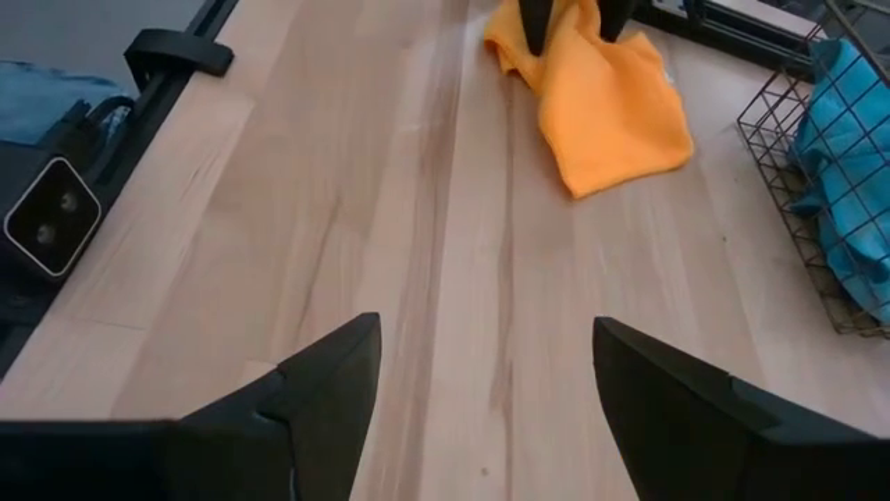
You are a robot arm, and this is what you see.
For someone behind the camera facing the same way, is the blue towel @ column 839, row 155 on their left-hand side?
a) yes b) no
b

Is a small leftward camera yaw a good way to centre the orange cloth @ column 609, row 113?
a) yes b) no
b

